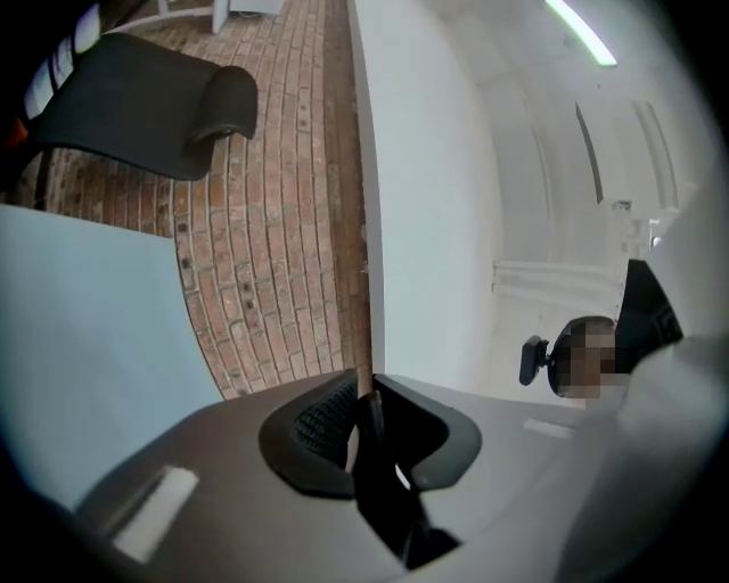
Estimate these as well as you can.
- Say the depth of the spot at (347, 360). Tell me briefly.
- Roughly 78.0 centimeters.
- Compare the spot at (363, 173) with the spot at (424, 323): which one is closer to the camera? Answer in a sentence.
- The spot at (363, 173) is closest.
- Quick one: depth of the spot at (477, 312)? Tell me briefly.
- Estimated at 125.5 centimeters.
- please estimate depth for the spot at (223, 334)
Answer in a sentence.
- I'd say 47.2 centimeters.
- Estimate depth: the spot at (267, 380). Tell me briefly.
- 57.5 centimeters or so.
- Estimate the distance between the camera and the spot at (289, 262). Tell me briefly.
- About 56.8 centimeters from the camera.
